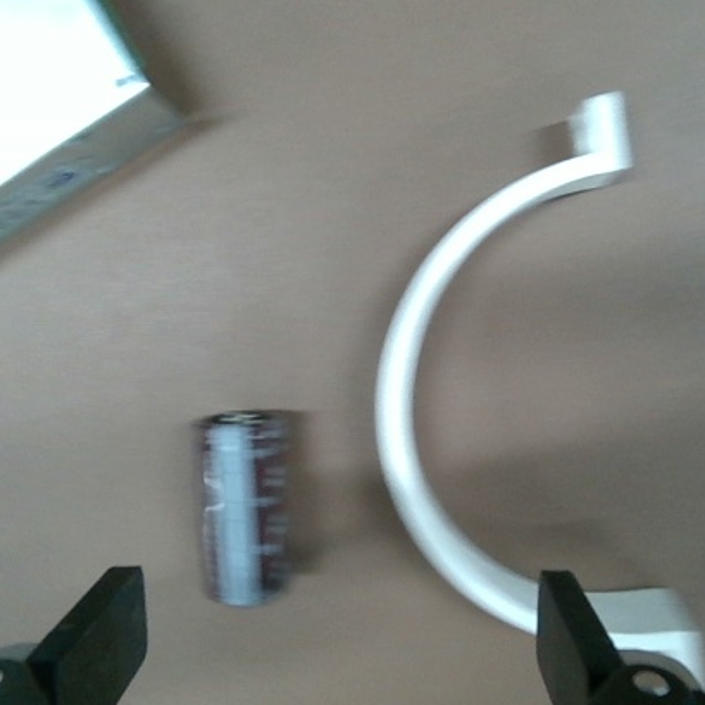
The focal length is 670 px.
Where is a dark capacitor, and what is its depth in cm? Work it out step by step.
Position in the image: (249, 507)
Endpoints: (201, 509), (284, 508)
Apparent size = √((284 - 201)² + (509 - 508)²) = 83 px
True size ≈ 2.7 cm
Depth = focal length · true size / apparent size = 670 · 2.7 / 83 = 21.8 cm
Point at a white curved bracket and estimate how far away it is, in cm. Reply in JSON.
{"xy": [397, 421], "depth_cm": 21.8}
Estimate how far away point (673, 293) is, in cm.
23.6
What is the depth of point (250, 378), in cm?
24.3
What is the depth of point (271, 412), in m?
0.243
